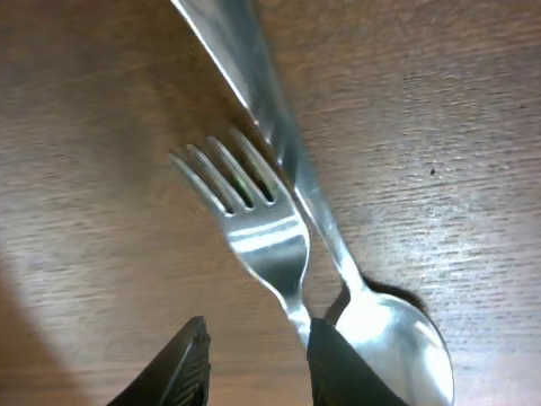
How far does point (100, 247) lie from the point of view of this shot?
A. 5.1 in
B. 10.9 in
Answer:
A
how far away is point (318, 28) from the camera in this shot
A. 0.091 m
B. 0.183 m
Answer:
A
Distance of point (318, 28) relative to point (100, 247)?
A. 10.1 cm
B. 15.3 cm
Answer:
A
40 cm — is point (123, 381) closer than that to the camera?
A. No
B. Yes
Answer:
B
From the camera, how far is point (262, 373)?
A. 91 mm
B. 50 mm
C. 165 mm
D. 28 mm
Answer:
C
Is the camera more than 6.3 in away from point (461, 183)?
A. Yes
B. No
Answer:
B
